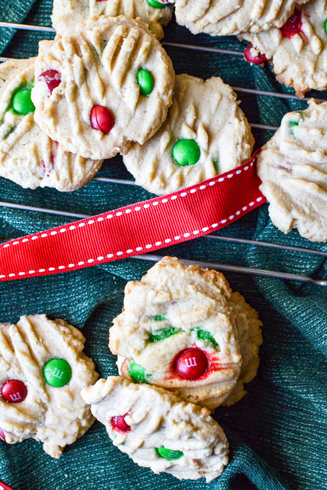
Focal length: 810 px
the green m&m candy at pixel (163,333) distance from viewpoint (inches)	13.0
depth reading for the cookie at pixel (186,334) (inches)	12.9
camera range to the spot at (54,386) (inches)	14.0
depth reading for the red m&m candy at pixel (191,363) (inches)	12.8
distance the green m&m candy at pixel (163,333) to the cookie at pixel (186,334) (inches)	0.4
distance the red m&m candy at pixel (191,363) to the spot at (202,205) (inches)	2.7
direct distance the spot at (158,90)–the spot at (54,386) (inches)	5.3
